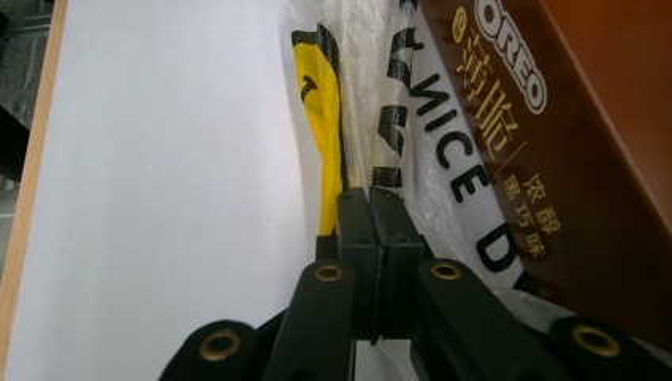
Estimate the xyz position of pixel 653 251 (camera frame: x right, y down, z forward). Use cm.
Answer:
(5.6, 1.1, 6.1)

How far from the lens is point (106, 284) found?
0.374 ft

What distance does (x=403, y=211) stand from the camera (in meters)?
0.082

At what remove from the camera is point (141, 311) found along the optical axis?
0.110m

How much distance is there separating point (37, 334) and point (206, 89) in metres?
0.101

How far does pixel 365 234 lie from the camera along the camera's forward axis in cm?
7.6

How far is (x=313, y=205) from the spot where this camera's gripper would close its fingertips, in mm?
18

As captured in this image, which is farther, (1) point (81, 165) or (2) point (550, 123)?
(1) point (81, 165)

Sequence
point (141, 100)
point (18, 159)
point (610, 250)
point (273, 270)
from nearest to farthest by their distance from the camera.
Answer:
point (610, 250) < point (273, 270) < point (141, 100) < point (18, 159)

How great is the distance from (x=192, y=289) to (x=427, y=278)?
3.17 inches

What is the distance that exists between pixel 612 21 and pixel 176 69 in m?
0.143

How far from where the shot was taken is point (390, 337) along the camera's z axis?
75 mm

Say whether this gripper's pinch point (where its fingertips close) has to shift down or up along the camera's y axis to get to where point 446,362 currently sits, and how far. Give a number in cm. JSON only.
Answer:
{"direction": "down", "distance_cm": 2.5}

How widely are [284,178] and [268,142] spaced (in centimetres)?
1.6

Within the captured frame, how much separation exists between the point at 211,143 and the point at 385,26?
0.076 m

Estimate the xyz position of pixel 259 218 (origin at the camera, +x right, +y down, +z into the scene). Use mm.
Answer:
(-26, 10, 119)

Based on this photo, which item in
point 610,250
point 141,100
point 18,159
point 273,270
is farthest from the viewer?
point 18,159

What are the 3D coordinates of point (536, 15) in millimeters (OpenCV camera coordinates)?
(45, -39, 76)

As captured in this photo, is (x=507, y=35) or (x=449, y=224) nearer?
(x=507, y=35)

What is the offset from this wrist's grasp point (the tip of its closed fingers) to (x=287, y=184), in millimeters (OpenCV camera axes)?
(-26, -9, 11)

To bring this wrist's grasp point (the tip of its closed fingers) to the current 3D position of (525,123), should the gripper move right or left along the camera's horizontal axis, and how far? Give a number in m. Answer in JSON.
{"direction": "right", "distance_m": 0.041}

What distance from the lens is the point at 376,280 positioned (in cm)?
7.4

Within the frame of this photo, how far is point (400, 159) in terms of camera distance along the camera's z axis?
0.099 meters

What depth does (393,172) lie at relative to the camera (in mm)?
97

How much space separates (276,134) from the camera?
0.130 metres

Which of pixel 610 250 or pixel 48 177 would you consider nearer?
pixel 610 250

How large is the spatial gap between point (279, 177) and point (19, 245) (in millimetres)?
95
